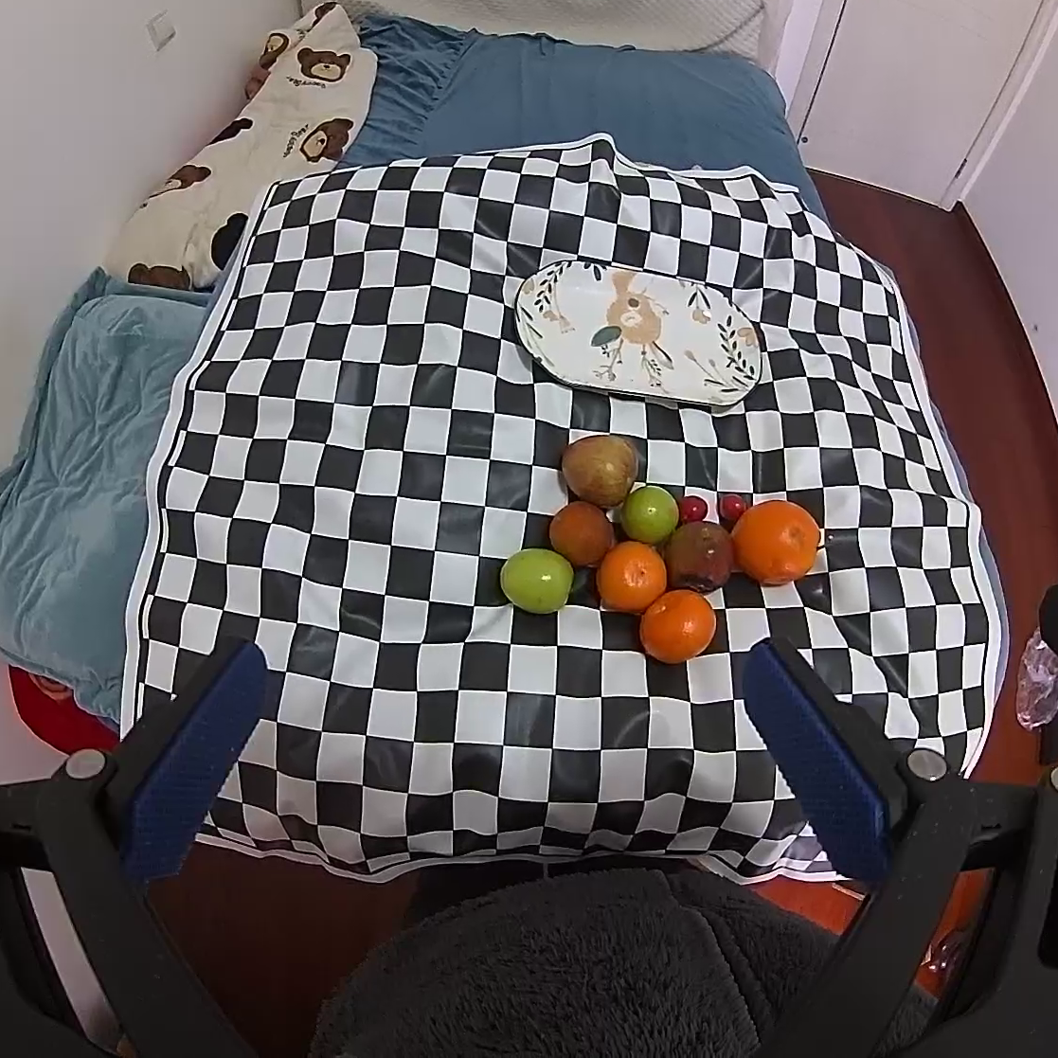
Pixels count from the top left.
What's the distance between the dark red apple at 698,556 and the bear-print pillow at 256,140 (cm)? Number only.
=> 129.4
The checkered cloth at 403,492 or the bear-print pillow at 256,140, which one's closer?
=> checkered cloth
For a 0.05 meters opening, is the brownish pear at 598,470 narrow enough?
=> no
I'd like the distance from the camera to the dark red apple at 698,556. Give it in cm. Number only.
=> 47.7
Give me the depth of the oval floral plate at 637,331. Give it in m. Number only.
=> 0.603
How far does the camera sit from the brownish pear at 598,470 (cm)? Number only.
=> 48.8
